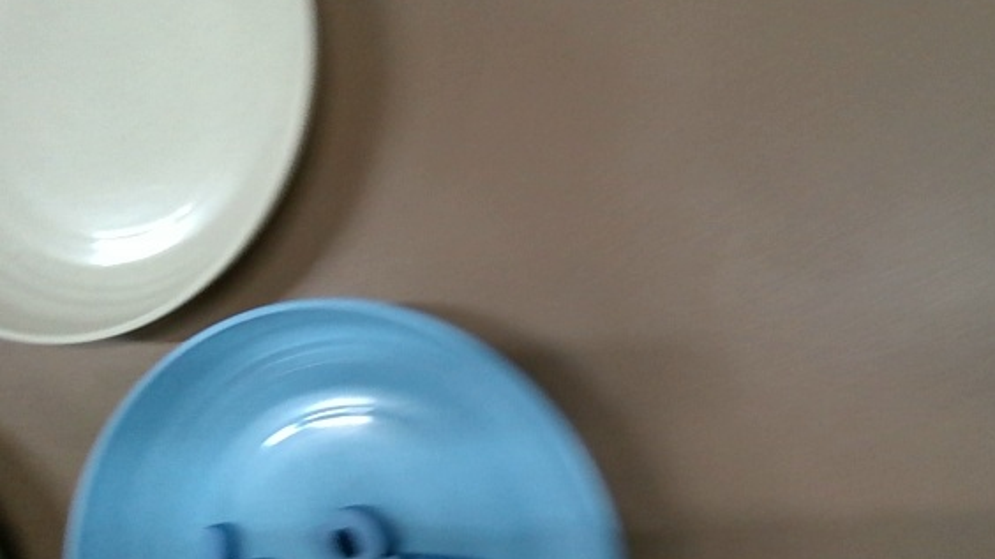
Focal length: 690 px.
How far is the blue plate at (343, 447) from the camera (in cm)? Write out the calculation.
Physical span ≈ 19.7 cm
Edges: (67, 532), (620, 532)
Span in pixels = 620 - 67 = 553 px
Depth = focal length · physical span / span in pixels = 690 · 19.7 / 553 = 24.6 cm
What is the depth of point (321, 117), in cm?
25.7
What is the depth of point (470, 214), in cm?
24.7
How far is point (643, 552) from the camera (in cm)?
23.8
